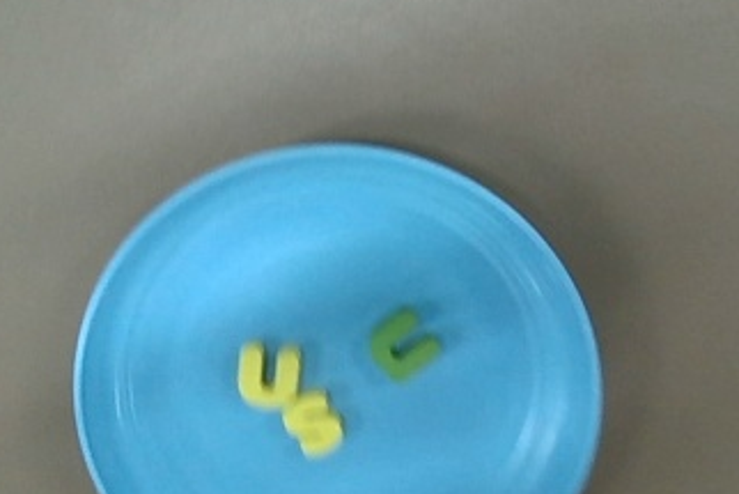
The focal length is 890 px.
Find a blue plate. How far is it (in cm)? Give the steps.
Position in the image: (455, 474)
Edge pixels: (76, 390), (600, 390)
Size in pixels = 600 − 76 = 524 px
Physical size ≈ 19.6 cm
Depth = focal length × physical size / size in pixels = 890 × 19.6 / 524 = 33.3 cm
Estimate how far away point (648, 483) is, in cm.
36.7
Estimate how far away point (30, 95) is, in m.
0.328
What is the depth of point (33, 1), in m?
0.321
